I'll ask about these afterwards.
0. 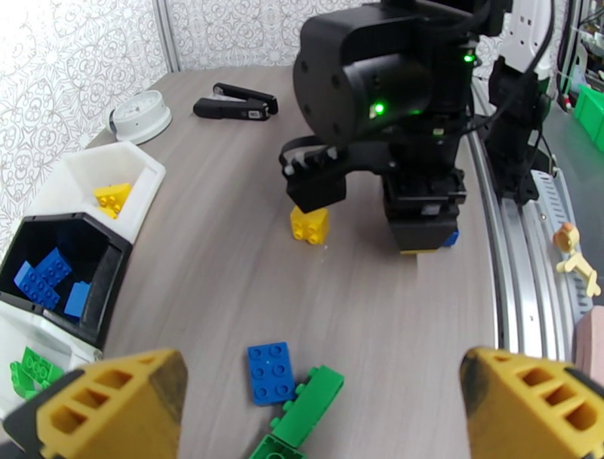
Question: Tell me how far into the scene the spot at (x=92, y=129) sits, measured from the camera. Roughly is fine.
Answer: 530 millimeters

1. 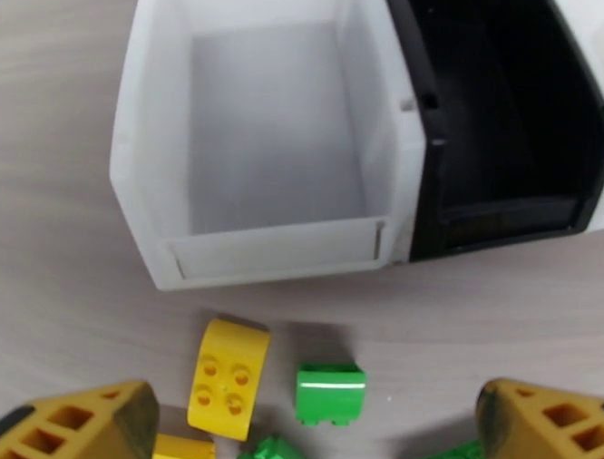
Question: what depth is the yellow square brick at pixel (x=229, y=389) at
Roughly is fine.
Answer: 171 millimeters

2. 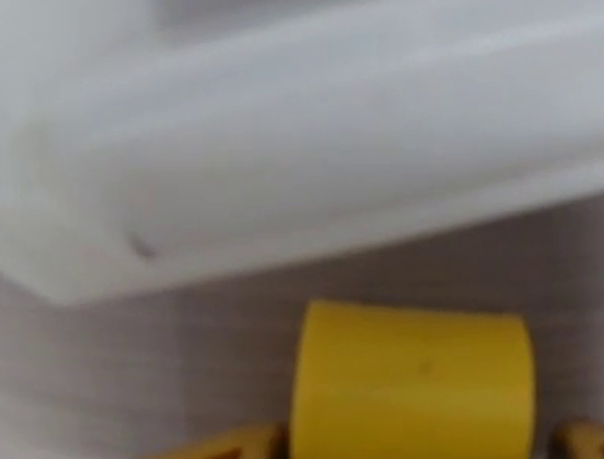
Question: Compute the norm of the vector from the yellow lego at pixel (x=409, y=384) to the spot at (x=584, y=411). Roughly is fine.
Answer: 38 millimeters

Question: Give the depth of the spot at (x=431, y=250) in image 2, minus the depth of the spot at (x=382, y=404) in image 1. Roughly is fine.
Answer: -96 millimeters

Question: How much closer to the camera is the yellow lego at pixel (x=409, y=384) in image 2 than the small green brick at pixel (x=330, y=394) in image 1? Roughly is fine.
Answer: 83 millimeters

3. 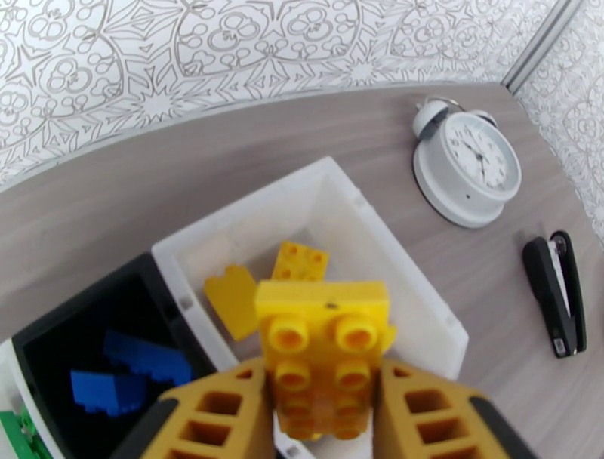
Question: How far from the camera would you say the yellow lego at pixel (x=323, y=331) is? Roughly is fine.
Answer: 71 millimeters

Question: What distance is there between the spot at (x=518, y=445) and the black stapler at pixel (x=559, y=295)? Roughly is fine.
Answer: 308 millimeters

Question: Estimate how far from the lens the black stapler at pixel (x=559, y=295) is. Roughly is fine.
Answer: 250 millimeters

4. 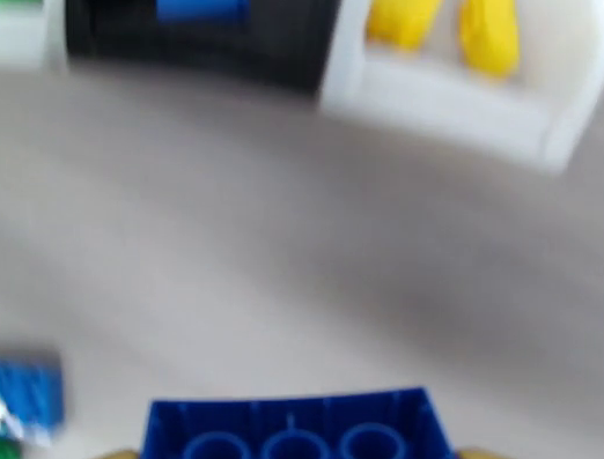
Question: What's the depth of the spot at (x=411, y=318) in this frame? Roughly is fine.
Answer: 219 millimeters

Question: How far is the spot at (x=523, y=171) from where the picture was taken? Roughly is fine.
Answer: 234 millimeters

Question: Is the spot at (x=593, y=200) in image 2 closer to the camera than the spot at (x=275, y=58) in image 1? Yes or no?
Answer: Yes

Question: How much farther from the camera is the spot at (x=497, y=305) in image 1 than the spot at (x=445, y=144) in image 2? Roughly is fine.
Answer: 150 millimeters

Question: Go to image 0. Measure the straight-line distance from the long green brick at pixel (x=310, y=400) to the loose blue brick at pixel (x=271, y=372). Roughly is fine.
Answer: 39 millimeters

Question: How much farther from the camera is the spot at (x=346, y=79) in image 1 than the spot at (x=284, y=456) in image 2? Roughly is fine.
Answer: 126 millimeters

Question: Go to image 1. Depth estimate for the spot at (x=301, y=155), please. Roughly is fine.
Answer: 213 millimeters

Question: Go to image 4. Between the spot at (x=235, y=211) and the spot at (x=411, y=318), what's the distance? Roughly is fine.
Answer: 95 millimeters

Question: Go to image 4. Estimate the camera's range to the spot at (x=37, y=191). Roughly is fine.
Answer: 218 millimeters

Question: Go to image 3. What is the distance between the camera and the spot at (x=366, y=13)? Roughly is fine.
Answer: 278 millimeters

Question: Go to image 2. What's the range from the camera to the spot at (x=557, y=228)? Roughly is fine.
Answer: 89 millimeters

